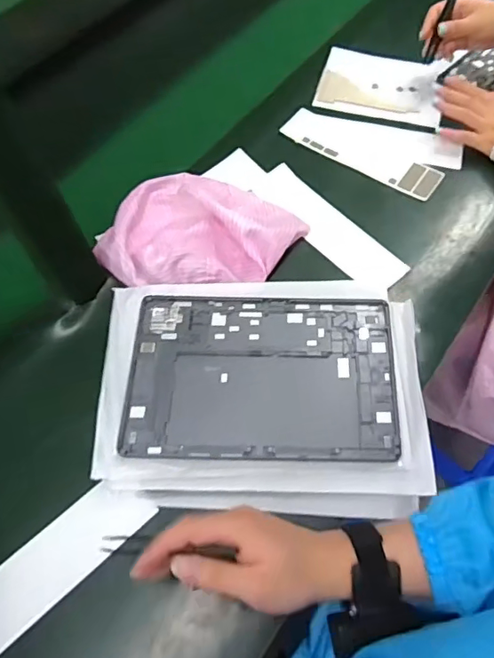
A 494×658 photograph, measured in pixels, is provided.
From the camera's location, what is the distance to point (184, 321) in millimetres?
554

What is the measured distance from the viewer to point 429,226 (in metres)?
0.62

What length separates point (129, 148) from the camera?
698mm

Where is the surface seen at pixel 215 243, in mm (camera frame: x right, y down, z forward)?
(-34, -97, 602)

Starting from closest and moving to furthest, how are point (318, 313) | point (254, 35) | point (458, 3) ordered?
1. point (318, 313)
2. point (458, 3)
3. point (254, 35)

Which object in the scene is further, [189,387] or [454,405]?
[454,405]

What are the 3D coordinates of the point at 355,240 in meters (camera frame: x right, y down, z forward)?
(0.129, -0.105, 0.616)

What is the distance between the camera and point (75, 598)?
1.532 feet

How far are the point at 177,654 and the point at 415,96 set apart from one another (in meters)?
0.73

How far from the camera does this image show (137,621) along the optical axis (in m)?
0.47

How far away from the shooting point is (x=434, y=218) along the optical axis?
0.62 metres

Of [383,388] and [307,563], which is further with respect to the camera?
[383,388]

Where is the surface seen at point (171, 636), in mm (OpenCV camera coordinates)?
(-63, 261, 462)

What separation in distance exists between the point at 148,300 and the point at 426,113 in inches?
18.79

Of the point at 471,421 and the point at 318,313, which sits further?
the point at 471,421

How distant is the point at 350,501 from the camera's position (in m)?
0.47

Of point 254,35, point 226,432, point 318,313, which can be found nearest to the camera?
point 226,432

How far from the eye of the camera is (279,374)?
520 millimetres

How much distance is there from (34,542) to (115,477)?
0.09 metres

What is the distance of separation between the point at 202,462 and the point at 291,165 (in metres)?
0.39

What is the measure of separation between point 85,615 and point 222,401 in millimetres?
210

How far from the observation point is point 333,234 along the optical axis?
62.2cm

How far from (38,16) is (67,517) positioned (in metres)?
1.75
